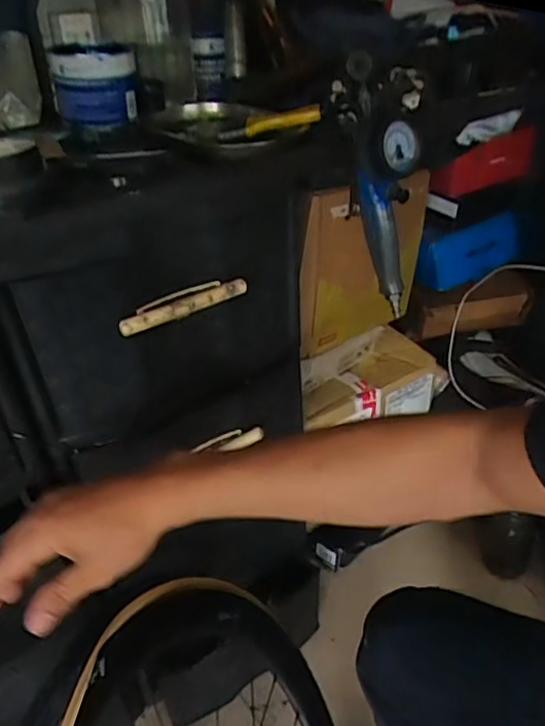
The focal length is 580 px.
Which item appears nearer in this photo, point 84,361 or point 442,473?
point 442,473

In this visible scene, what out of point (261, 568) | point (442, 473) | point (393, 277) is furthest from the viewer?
point (261, 568)

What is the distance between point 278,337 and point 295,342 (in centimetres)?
5.0

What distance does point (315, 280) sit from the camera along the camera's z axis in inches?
33.64

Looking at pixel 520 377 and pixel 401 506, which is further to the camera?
pixel 520 377

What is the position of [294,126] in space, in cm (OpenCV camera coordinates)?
(2.6, -28.0, 68.3)

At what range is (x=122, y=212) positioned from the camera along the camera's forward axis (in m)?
0.500

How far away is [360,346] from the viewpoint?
0.960 meters

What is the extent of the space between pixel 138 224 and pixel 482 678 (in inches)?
20.37

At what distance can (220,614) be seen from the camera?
67.4cm

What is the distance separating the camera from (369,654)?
58.5 cm

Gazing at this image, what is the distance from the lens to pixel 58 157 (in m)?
0.573

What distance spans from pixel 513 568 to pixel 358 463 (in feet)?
2.758

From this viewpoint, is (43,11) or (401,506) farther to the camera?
(43,11)

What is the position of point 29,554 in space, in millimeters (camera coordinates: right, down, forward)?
(-175, 138, 416)

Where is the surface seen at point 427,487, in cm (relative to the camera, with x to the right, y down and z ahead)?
(11.1, 9.0, 41.5)

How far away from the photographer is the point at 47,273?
51.2 cm

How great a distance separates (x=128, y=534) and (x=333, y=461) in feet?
0.521

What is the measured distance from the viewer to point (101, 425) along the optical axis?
62.4 cm

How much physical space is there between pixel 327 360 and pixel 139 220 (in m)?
0.469

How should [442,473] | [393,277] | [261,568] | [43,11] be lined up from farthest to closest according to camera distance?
1. [261,568]
2. [43,11]
3. [393,277]
4. [442,473]

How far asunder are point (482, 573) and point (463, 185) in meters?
0.716

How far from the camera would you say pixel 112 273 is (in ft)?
1.771
